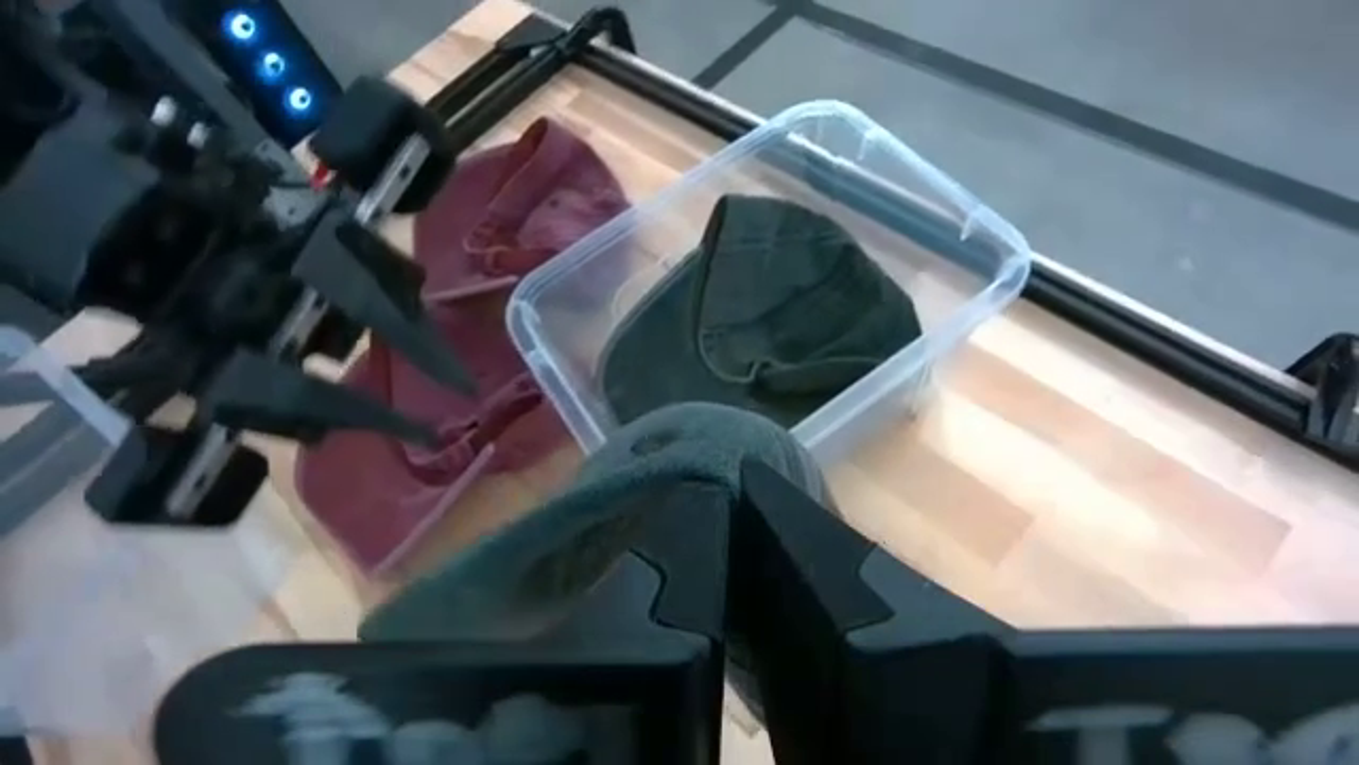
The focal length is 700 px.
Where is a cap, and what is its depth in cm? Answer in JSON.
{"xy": [776, 317], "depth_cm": 47.5}
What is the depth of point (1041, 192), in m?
1.65
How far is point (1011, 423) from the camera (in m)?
0.48
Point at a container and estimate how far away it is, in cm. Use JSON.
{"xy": [822, 160], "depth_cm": 45.4}
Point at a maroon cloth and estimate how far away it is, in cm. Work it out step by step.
Pixel: (525, 198)
Opposite edges: (371, 570), (583, 144)
Span in pixels = sqrt((583 - 371)^2 + (570 - 144)^2) = 476 px
Physical span: about 40.1 cm
Depth = focal length * physical span / span in pixels = 700 * 40.1 / 476 = 59.0 cm
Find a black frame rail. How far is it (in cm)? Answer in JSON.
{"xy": [540, 45], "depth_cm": 74.2}
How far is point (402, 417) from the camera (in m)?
0.25
